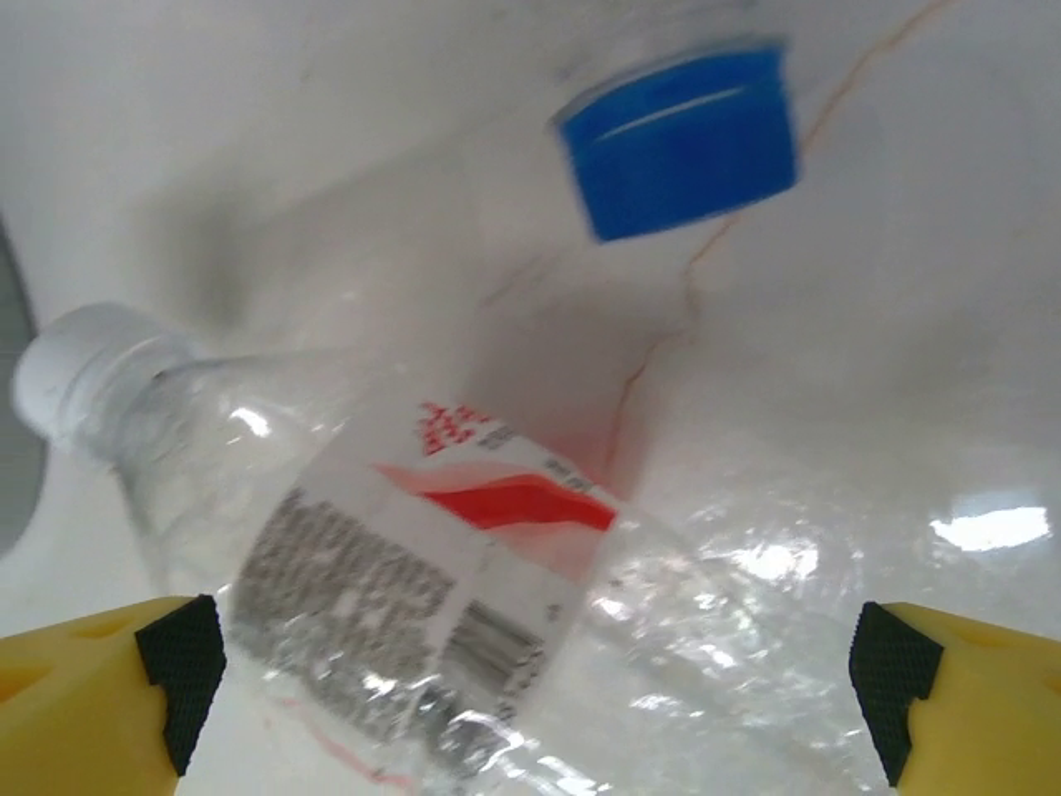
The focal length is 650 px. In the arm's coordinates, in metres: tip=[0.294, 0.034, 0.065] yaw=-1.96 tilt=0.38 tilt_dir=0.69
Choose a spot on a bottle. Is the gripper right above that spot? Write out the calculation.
Bottle: pixel (433, 589)
Where the gripper would land: (536, 631)
Gap right in the image: about -0.013 m
Gap up in the image: about 0.009 m
Image right, in the arm's axes = (cos(yaw), sin(yaw)) = (cos(-1.96), sin(-1.96)) = (-0.379, -0.925)
Image up, in the arm's axes = (-sin(yaw), cos(yaw)) = (0.925, -0.379)
Move = gap right * image right + gap up * image up = -0.013 * (-0.379, -0.925) + 0.009 * (0.925, -0.379) = (0.013, 0.009) m
New position = tip + move = (0.294, 0.034) + (0.013, 0.009) = (0.307, 0.043) m
Length of the move = sqrt(0.013^2 + 0.009^2) = 0.016 m
Lined up (within 0.02 m)? 0.016 < 0.02, so yes
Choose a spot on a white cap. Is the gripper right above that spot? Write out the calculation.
White cap: pixel (72, 357)
Where the gripper would land: (536, 631)
Gap right in the image: about -0.102 m
Gap up in the image: about 0.030 m
Image right, in the arm's axes = (cos(yaw), sin(yaw)) = (cos(-1.96), sin(-1.96)) = (-0.379, -0.925)
Image up, in the arm's axes = (-sin(yaw), cos(yaw)) = (0.925, -0.379)
Move = gap right * image right + gap up * image up = -0.102 * (-0.379, -0.925) + 0.030 * (0.925, -0.379) = (0.066, 0.083) m
New position = tip + move = (0.294, 0.034) + (0.066, 0.083) = (0.360, 0.117) m
Length of the move = sqrt(0.066^2 + 0.083^2) = 0.106 m
Lined up (within 0.02 m)? 0.106 >= 0.02, so no
